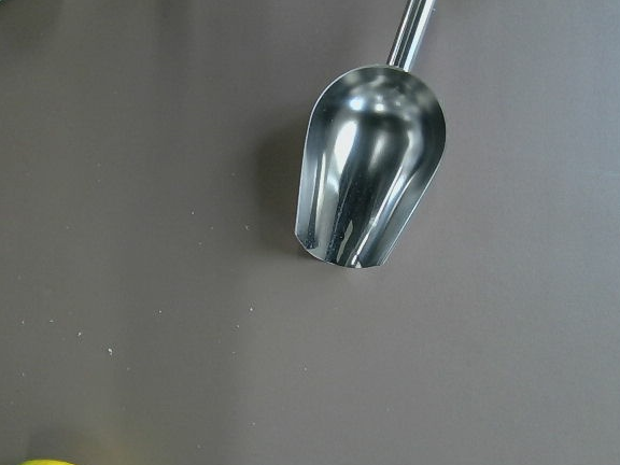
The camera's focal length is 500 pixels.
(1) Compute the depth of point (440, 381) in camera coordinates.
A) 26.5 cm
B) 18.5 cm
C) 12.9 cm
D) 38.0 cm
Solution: D)
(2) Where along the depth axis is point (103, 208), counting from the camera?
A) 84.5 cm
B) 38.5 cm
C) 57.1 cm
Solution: B)
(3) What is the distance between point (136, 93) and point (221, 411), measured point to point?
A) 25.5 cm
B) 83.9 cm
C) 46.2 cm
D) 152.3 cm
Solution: A)
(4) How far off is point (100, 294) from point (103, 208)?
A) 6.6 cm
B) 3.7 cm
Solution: A)
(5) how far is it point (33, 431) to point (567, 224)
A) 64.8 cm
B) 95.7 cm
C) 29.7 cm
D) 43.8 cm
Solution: D)
